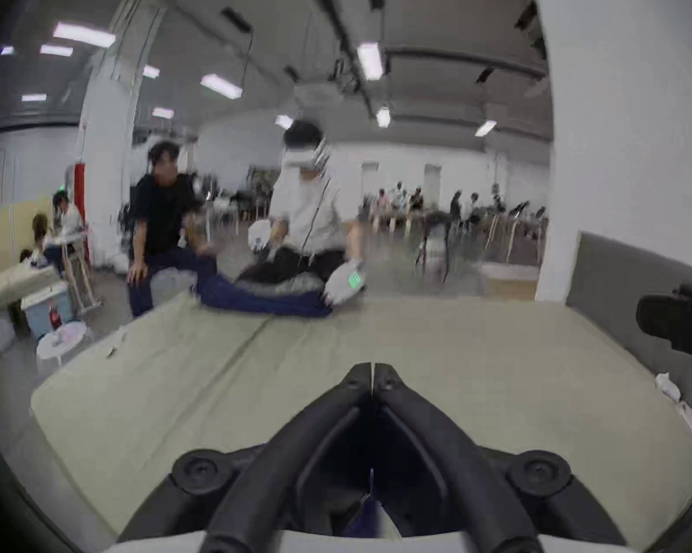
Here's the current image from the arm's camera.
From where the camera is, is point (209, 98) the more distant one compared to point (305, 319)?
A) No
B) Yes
B
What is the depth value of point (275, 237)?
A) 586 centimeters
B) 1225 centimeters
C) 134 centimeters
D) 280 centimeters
C
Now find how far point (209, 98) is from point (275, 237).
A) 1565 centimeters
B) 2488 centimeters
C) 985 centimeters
C
